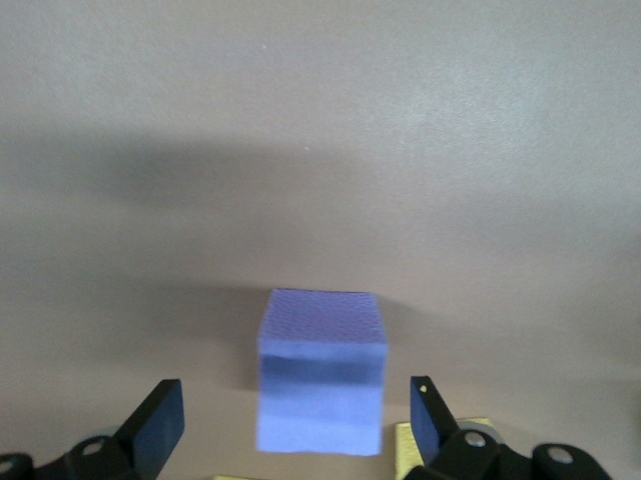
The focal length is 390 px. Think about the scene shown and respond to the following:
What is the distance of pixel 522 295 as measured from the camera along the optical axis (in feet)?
0.737

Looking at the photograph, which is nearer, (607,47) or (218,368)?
(607,47)

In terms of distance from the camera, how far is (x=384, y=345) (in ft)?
0.587

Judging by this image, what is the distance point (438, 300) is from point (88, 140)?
0.697 ft

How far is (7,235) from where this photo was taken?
21.8 centimetres

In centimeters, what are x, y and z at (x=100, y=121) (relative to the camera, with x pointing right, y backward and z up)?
(-11.7, -20.2, 6.3)

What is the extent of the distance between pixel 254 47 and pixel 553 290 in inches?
8.35

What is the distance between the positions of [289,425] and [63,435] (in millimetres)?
173

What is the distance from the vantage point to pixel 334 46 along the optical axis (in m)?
0.192

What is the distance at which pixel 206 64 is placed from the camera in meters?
0.195

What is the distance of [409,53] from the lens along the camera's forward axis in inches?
7.59

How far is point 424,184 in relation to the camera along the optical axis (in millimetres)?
209

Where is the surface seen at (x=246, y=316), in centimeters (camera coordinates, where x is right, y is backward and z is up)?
(-4.5, -23.0, -4.4)

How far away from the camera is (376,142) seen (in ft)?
0.668

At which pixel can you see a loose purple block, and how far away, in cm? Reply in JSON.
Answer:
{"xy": [321, 385], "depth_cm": 17.9}

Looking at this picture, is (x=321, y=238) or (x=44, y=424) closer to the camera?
(x=321, y=238)

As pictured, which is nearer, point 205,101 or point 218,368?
point 205,101

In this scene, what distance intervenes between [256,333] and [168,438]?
9.9 centimetres
